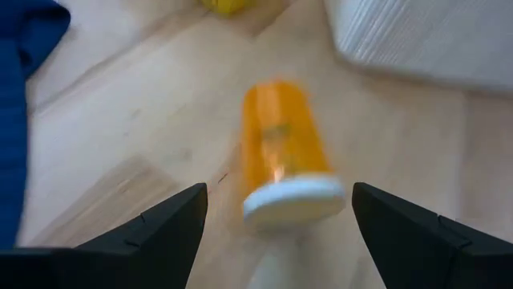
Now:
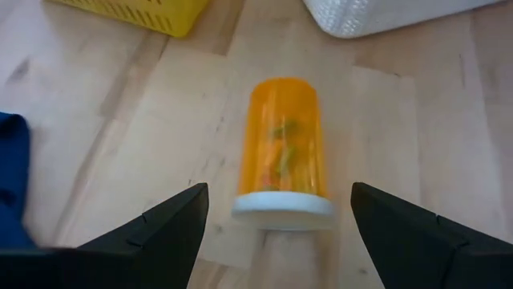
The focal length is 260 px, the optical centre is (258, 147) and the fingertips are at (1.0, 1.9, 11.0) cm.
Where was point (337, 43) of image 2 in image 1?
[347, 67]
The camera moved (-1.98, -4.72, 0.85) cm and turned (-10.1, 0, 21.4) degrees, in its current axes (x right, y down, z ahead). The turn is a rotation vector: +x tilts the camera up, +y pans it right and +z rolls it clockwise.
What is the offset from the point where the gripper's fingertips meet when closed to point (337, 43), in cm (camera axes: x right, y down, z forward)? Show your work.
Same point in image 1: (347, 67)
Lens distortion: small
Without the rotation = (347, 67) rotated by (10.1, 0, -21.4) degrees = (307, -16)
Shift in y = -16 - 43 = -59 px
Pixels from centre = -16 - 147 = -163 px
Depth = (focal length · move down - pixels from centre · move ahead) / shift = (260 · (-4.72) - (-163) · 0.85) / (-59) = (-1227.2 - (-138.55)) / (-59) = -1088.65 / (-59) = 18.5 cm
Right of the camera = (x - centre x) · depth / focal length = (337 - 258) · 18.5 / 260 = 5.6 cm
Down from the camera = (y - centre y) · depth / focal length = (43 - 147) · 18.5 / 260 = -7.4 cm
Offset = (right, down, depth) - fingertips = (5.6, -7.4, 18.5) - (1.0, 1.9, 11.0) = (4.6, -9.3, 7.5) cm
Between the fingers? no
